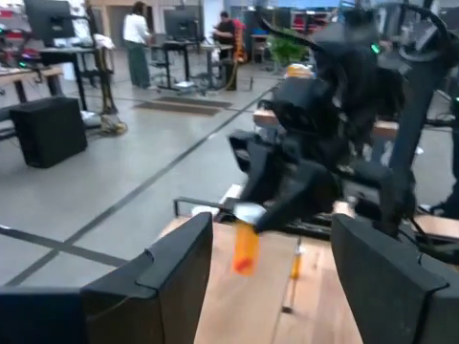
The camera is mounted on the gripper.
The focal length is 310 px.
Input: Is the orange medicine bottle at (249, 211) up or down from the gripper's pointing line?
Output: down
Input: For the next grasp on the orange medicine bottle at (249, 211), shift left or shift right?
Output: left
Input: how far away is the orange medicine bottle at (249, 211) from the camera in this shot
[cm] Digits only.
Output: 26.3
